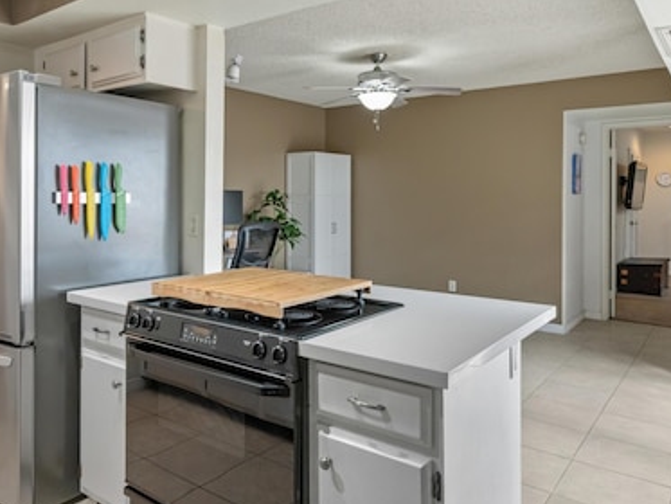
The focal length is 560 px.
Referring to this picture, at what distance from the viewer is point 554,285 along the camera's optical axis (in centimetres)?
575

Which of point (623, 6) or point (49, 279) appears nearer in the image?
point (49, 279)

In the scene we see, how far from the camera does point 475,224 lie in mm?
6146

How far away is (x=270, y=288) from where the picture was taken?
193cm

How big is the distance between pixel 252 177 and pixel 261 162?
217mm

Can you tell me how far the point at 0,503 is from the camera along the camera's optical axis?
223 cm

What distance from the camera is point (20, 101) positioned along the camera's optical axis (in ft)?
6.76

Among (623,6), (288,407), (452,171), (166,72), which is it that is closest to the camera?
(288,407)

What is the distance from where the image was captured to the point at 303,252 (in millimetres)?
6283

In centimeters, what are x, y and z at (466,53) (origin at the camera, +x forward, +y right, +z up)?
(449, 98, 154)

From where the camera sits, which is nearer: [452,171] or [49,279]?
[49,279]

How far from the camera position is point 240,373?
1679mm

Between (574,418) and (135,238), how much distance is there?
283 centimetres

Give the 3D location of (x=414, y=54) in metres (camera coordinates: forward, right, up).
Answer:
(4.48, 0.59, 1.53)

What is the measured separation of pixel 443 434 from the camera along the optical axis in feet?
4.48

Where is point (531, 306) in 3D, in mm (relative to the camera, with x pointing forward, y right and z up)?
(2143, 685, -193)

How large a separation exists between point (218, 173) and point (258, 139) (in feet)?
10.8

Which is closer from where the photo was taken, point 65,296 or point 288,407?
point 288,407

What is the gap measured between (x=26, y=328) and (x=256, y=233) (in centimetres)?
139

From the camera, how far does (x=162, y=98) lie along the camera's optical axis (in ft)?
9.32

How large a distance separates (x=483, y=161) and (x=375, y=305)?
4.34 meters

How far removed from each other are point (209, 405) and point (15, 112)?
138 centimetres

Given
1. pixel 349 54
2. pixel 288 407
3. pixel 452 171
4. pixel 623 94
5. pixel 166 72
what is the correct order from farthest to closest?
pixel 452 171
pixel 623 94
pixel 349 54
pixel 166 72
pixel 288 407
